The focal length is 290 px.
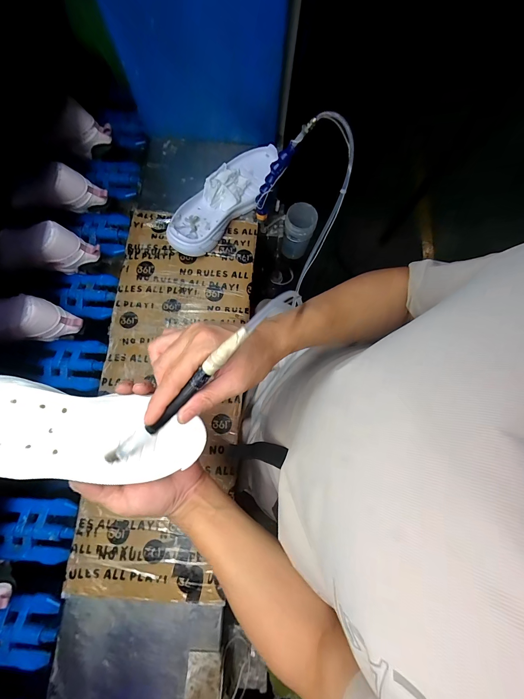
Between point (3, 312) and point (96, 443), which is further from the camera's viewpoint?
point (3, 312)

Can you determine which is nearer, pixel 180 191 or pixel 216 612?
pixel 216 612

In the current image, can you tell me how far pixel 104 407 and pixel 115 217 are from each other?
19.40 inches

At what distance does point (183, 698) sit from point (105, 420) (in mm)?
445

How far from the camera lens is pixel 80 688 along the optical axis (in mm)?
409

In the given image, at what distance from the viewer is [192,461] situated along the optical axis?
314mm

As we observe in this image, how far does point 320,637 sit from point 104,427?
306 mm

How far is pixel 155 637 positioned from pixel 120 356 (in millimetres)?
430

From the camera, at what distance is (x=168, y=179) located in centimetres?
60.5

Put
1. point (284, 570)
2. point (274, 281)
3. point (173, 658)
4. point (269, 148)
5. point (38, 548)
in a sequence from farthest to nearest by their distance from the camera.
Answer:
point (274, 281), point (269, 148), point (38, 548), point (173, 658), point (284, 570)

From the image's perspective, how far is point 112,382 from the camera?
1.633 ft

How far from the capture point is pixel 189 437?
1.030 ft

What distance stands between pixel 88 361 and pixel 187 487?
349 mm

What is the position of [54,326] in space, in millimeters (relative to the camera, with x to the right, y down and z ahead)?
(-351, -39, 487)

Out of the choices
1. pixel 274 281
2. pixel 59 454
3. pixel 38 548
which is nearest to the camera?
pixel 59 454

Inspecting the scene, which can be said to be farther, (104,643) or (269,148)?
(269,148)

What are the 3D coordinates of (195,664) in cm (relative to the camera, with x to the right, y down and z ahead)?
(-9.7, 45.9, 41.9)

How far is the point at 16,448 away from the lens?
26.1 centimetres

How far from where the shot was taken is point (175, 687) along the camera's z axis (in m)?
0.41

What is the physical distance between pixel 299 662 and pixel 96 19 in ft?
3.00

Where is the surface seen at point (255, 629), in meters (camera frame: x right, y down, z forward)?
(-0.007, 0.296, 0.304)

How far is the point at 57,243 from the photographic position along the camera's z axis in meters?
0.49

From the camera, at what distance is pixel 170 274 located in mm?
547
